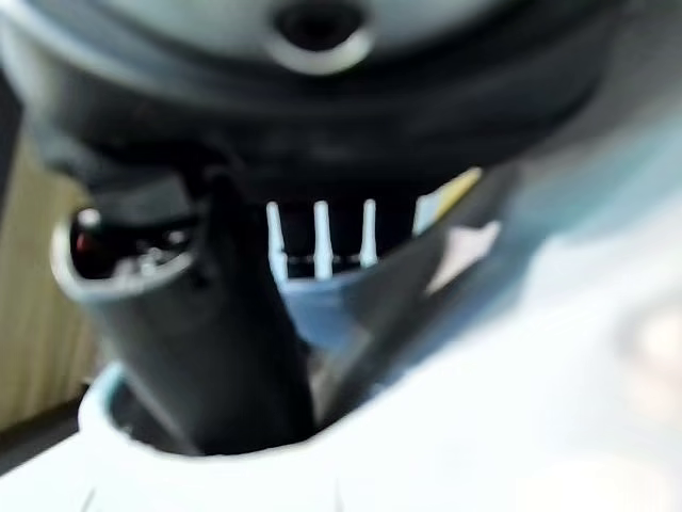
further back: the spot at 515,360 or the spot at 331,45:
The spot at 515,360.
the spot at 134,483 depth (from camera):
70 mm.
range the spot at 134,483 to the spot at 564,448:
90 mm.
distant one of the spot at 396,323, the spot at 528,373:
The spot at 396,323.
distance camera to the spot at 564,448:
62 mm.
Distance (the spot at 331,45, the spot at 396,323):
75 mm.
